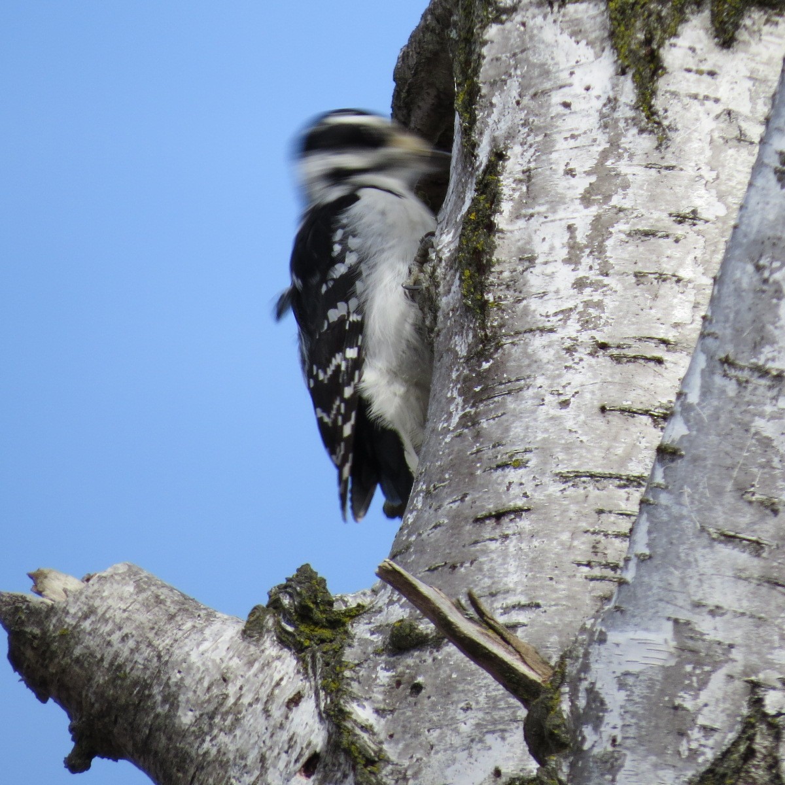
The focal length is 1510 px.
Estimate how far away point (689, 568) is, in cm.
37.1
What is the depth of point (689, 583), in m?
0.370
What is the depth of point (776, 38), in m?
0.489
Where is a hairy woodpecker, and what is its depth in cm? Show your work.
Pixel: (364, 301)
Edge pixels: (354, 109), (364, 514)
Size in pixels = √((364 − 354)² + (514 − 109)²) = 405 px
Actual size ≈ 18.5 cm
Distance from the camera = focal length × actual size ÷ size in pixels = 1510 × 18.5 ÷ 405 = 69.0 cm
